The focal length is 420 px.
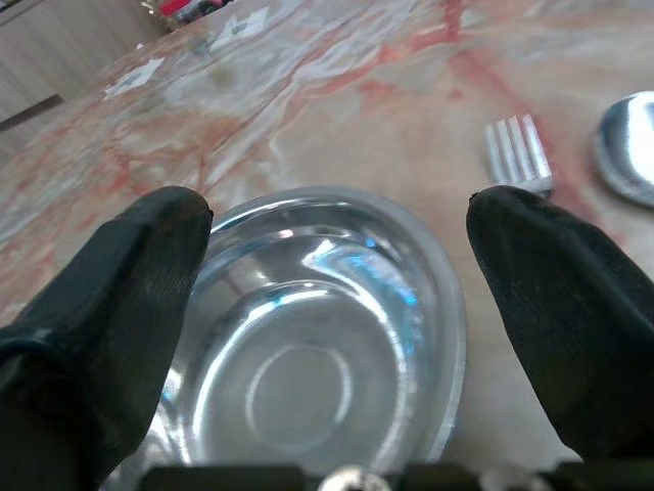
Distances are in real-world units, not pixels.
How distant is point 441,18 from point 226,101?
216 millimetres

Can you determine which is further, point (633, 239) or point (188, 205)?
point (633, 239)

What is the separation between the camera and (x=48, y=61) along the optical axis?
955 millimetres

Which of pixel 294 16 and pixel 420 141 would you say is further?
pixel 294 16

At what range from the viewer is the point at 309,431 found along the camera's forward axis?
143mm

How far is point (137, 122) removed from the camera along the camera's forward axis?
1.674 ft

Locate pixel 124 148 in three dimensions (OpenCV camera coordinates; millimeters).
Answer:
(-222, -99, 459)

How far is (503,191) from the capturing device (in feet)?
0.288

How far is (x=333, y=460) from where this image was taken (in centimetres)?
13.2

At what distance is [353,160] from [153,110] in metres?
0.365

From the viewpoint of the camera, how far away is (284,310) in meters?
0.180

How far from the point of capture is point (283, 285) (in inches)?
7.28

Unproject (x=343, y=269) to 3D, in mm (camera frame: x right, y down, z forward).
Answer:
(8, 13, 174)

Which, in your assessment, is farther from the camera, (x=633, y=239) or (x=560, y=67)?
(x=560, y=67)

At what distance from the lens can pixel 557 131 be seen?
0.628 feet

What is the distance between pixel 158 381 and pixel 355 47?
1.203 feet

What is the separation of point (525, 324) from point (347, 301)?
0.095 metres

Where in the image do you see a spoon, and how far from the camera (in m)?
(629, 142), 0.150 m
